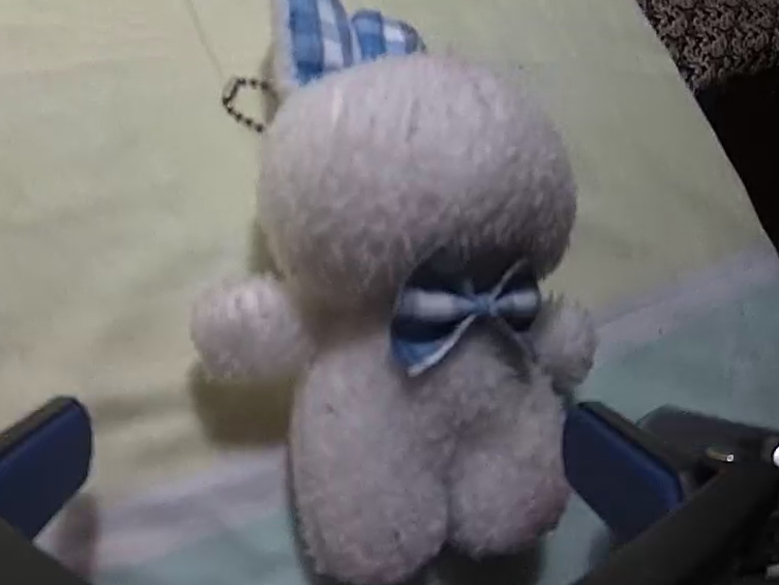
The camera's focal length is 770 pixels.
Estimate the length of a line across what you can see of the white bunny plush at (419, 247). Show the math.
Actual size ≈ 11.4 cm
Edges: (336, 578), (466, 63)
Size in the image = sqrt((466 - 336)^2 + (578 - 63)^2) = 531 px
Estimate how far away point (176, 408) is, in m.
0.177
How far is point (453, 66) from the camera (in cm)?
16.0
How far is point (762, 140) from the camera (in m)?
0.811
